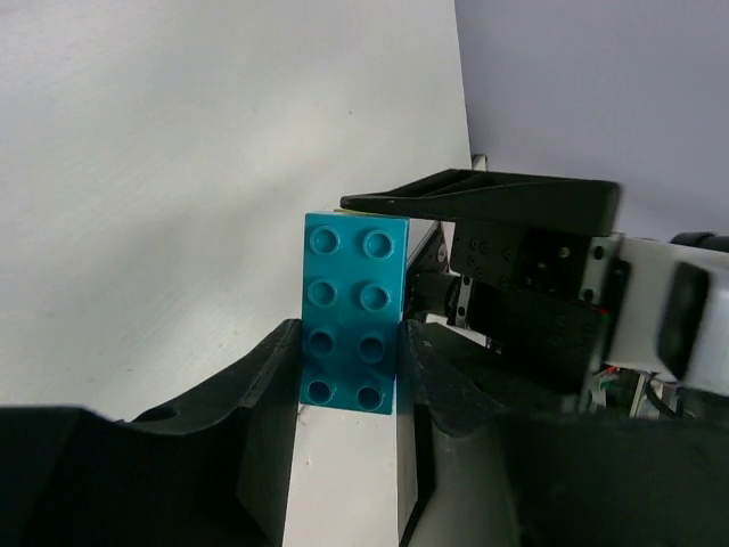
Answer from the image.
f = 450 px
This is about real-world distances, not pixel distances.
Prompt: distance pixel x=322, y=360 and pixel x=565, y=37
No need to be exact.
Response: The distance is about 642 mm.

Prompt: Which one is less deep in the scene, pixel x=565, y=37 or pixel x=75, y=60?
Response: pixel x=75, y=60

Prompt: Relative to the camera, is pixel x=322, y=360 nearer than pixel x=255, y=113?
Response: Yes.

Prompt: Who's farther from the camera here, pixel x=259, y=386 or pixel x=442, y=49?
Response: Pixel x=442, y=49.

